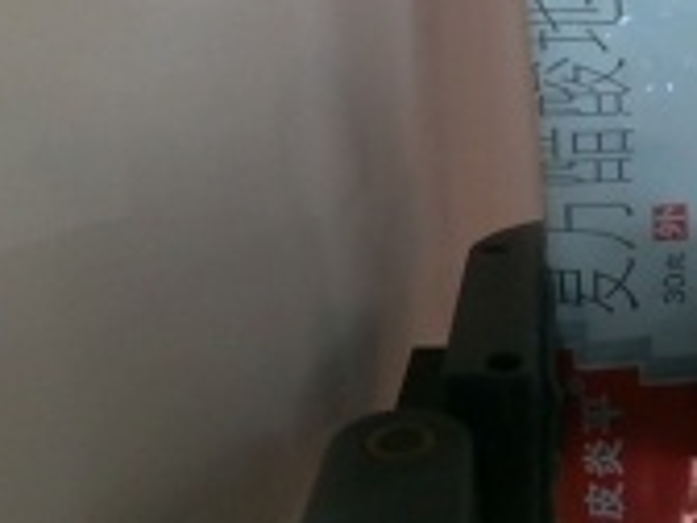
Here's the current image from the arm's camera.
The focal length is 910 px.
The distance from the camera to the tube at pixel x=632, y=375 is 9 centimetres.
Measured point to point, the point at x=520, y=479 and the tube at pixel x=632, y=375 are 2 centimetres apart.
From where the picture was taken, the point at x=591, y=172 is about 9 centimetres away.
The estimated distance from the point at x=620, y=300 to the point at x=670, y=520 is 3 centimetres.
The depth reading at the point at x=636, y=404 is 9 centimetres.
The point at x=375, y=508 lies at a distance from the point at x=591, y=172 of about 4 centimetres.
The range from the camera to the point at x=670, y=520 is 10 centimetres.
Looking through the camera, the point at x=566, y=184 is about 9 centimetres away.
